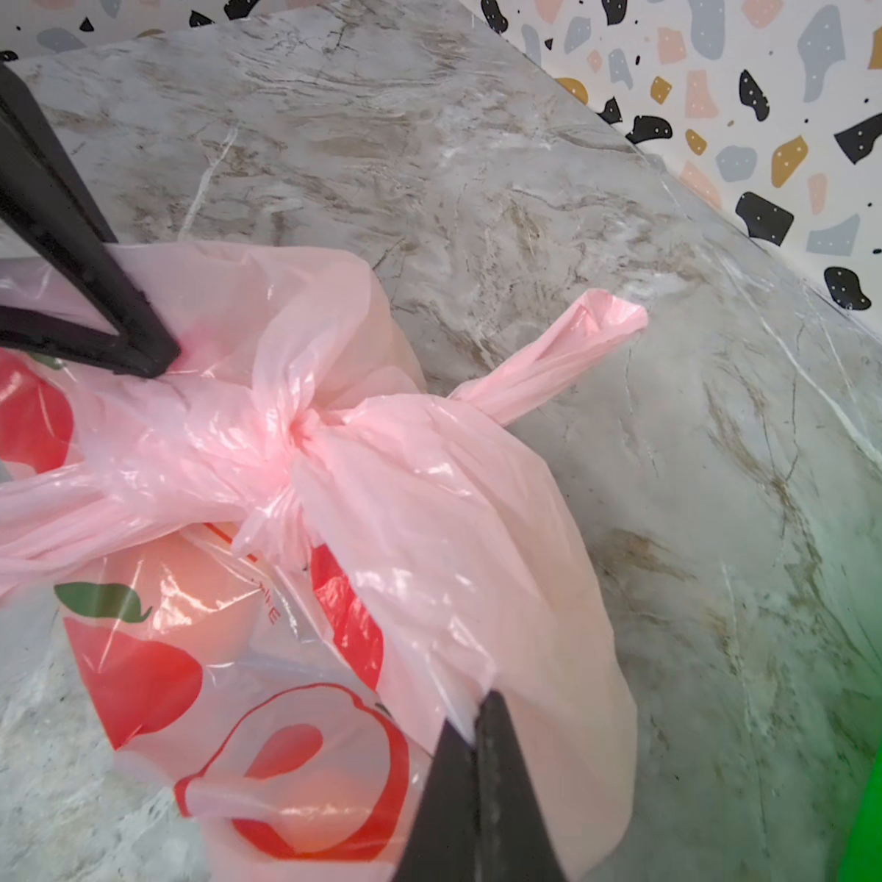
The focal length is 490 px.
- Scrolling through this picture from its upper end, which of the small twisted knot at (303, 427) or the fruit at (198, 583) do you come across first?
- The small twisted knot
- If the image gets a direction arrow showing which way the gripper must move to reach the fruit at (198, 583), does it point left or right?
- Left
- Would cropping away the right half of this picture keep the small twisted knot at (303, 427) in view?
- Yes
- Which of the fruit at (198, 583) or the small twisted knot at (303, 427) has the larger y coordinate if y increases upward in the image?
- The small twisted knot
